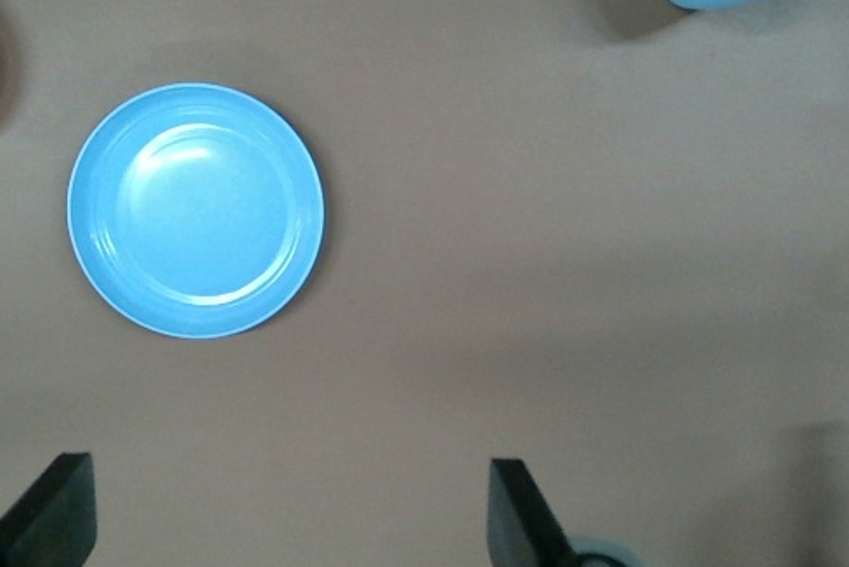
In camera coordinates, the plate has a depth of 21.3 inches.
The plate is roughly 7.9 inches across.
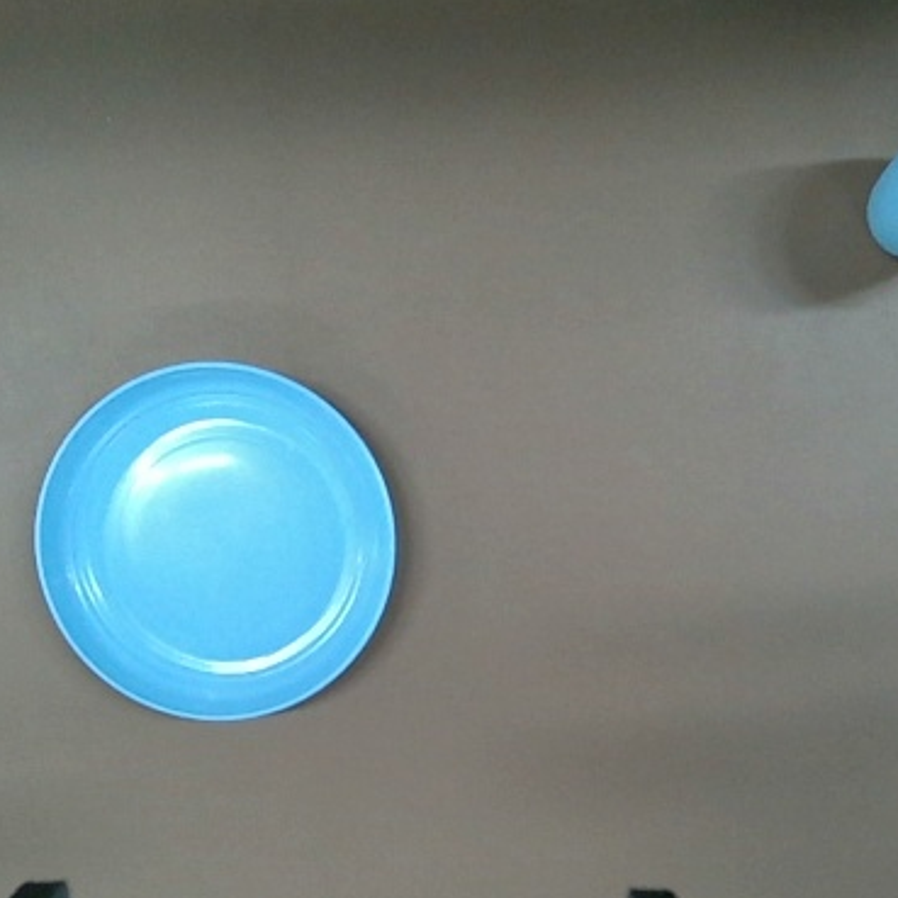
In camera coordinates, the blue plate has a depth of 21.3 inches.
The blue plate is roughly 8.0 inches across.
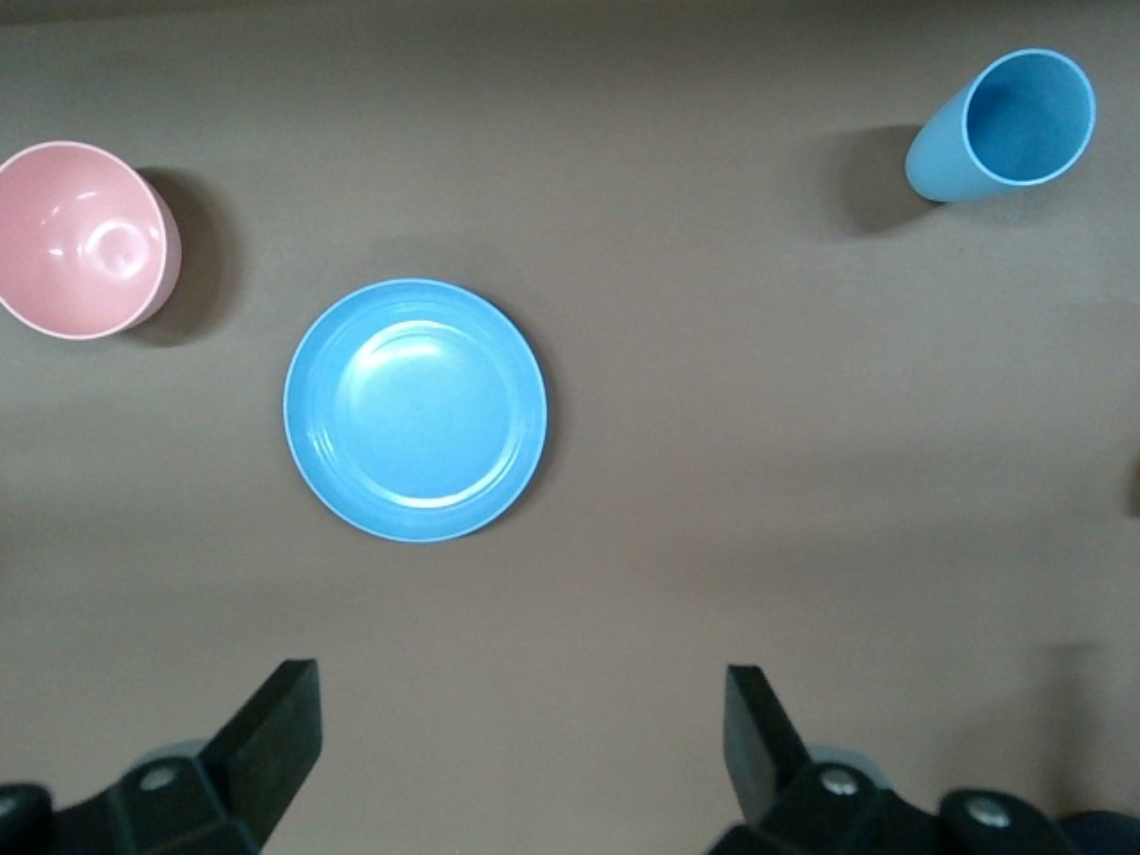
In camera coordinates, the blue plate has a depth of 21.2 inches.
